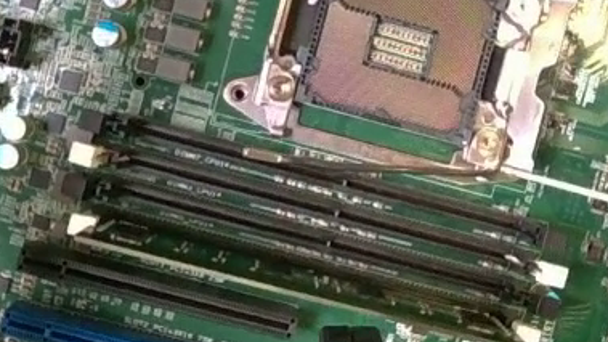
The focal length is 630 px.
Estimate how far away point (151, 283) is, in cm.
19.8
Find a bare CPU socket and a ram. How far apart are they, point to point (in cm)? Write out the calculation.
Bare CPU socket: at (401, 39), depth ≈ 20.9 cm
Ram: at (321, 281), depth ≈ 19.4 cm
Gap across the image ≈ 8.1 cm
Depth gap = 20.9 − 19.4 = 1.5 cm
Distance = √(gap across the image² + depth gap²) = √(8.1² + 1.5²) = 8.2 cm
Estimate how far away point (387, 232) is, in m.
0.205
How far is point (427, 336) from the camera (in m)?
0.211
